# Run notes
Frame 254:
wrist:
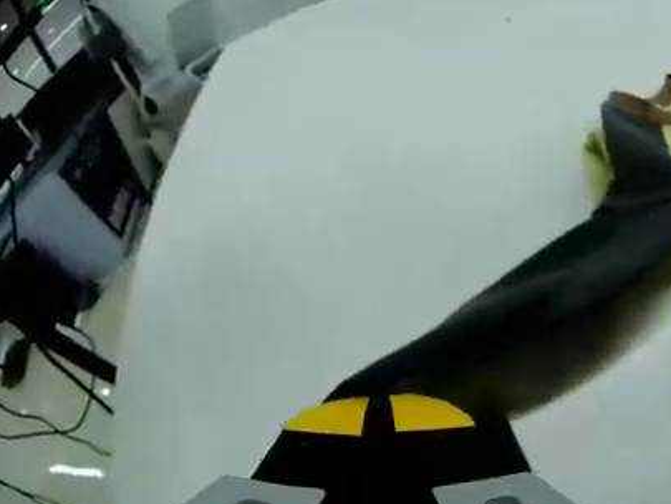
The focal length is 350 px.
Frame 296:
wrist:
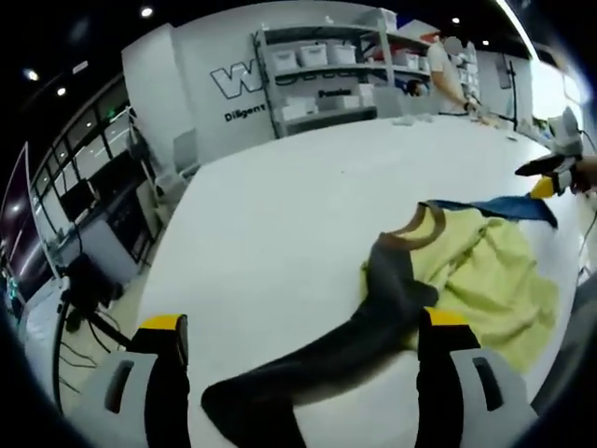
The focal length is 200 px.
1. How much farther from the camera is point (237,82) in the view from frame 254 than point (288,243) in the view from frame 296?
21.1 cm
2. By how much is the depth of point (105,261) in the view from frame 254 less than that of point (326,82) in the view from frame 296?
52.8 cm
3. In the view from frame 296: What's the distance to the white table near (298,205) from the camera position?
38.9 cm
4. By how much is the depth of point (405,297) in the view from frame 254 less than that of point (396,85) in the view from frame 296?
190.5 cm
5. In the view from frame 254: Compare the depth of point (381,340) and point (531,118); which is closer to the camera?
point (381,340)
